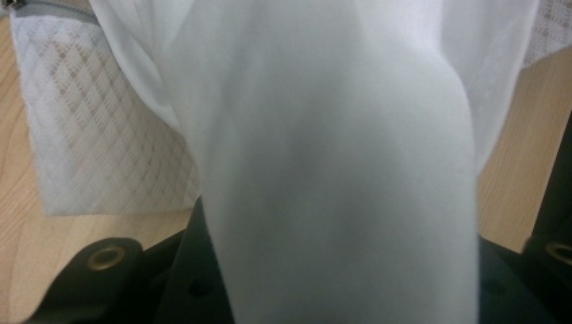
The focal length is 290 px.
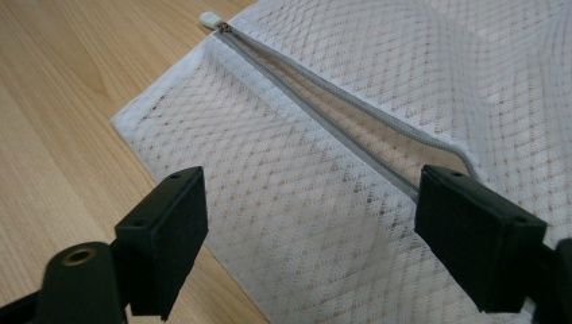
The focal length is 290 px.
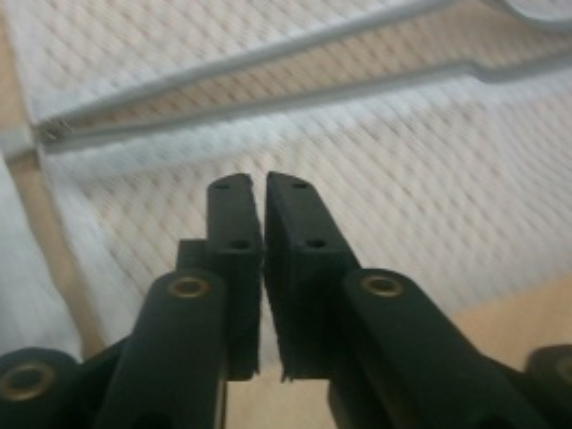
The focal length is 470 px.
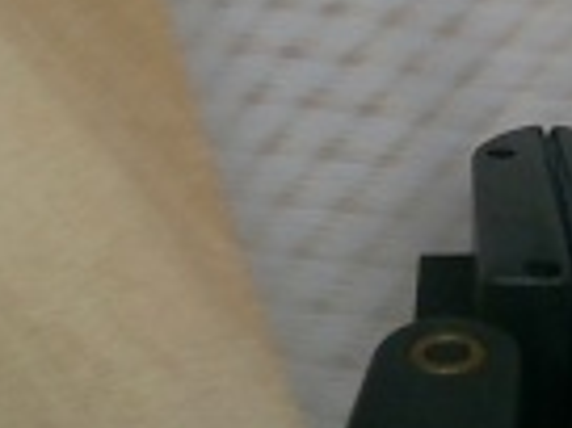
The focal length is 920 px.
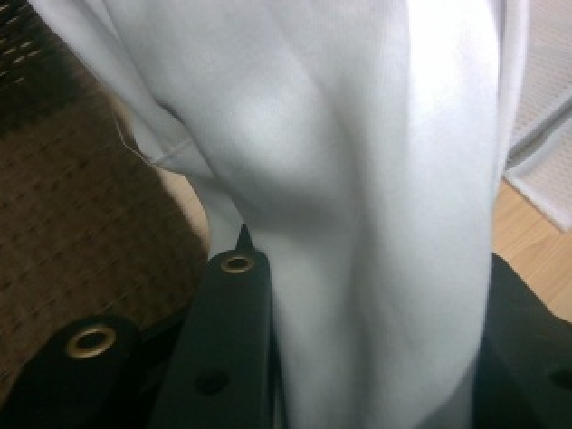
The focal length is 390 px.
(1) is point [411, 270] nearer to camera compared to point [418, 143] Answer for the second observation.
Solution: Yes.
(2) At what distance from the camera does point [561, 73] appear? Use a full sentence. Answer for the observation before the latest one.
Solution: The depth of point [561, 73] is 11.7 cm.
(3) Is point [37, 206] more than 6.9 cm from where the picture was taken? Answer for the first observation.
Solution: Yes.
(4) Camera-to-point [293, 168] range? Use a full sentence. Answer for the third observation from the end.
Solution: Seen from the camera, point [293, 168] lies at a depth of 16.4 cm.
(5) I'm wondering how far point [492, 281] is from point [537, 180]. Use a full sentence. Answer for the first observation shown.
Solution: The distance of point [537, 180] from point [492, 281] is about 17.5 cm.
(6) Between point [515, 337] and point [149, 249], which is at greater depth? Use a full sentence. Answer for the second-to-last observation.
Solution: From the camera's viewpoint, the farther of point [515, 337] and point [149, 249] is point [149, 249].
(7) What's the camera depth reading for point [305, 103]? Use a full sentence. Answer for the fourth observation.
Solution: The camera is separated from point [305, 103] by 12.2 cm.
